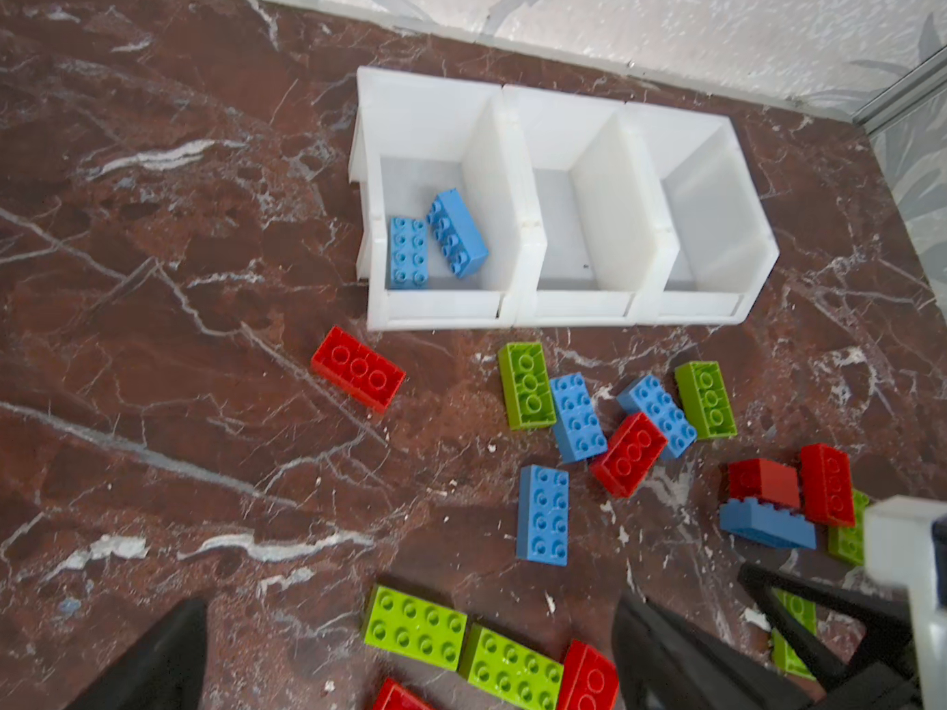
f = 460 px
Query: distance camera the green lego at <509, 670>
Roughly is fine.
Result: 0.30 metres.
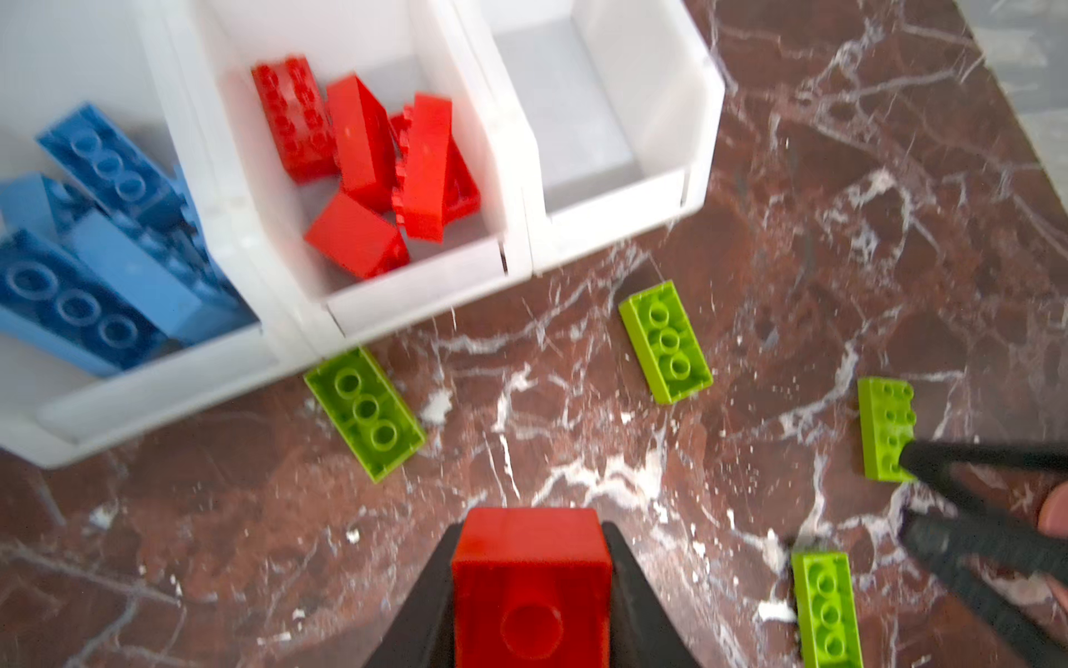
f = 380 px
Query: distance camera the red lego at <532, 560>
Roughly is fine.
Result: 0.07 metres.
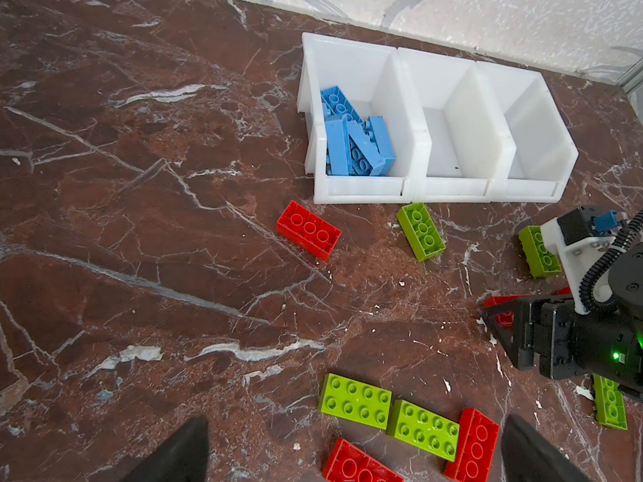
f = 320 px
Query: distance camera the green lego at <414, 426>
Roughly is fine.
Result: 0.30 metres.
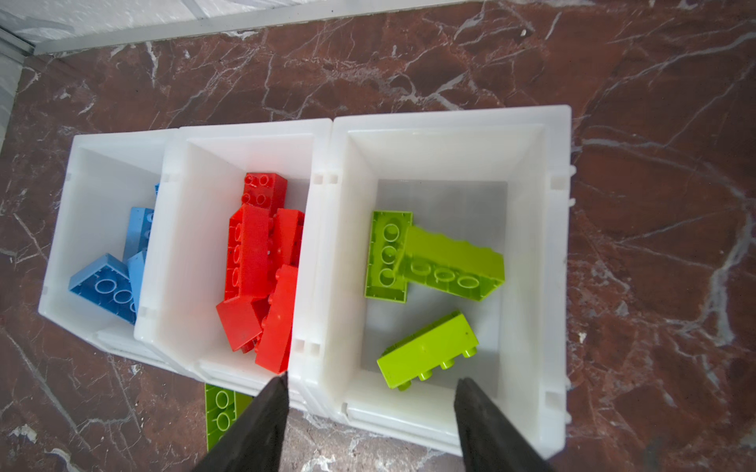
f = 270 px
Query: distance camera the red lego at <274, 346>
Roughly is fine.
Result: 0.17 metres.
